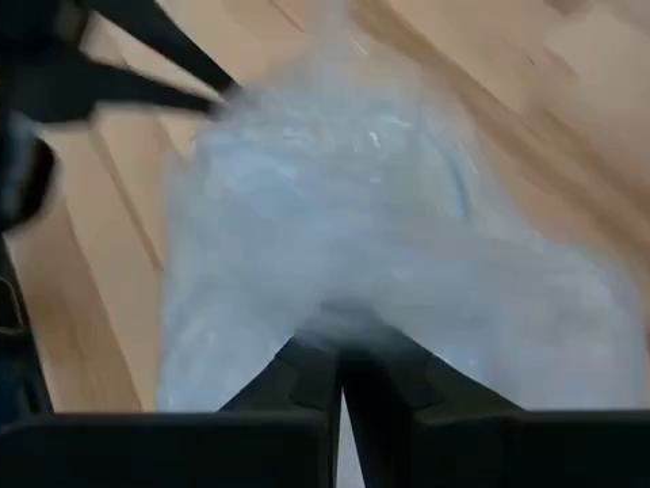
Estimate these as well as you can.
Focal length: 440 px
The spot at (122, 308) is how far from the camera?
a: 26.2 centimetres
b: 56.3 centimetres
a
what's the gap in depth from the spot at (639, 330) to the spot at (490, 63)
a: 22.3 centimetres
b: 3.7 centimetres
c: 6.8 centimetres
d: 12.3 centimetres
c
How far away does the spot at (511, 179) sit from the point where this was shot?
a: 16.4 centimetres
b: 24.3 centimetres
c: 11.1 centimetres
b
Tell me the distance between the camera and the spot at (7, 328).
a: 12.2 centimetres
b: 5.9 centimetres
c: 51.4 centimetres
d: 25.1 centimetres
d
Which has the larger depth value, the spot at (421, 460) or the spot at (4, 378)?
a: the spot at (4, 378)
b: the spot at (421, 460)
a
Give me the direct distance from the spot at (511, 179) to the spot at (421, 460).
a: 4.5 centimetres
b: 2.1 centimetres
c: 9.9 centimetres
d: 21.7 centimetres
d
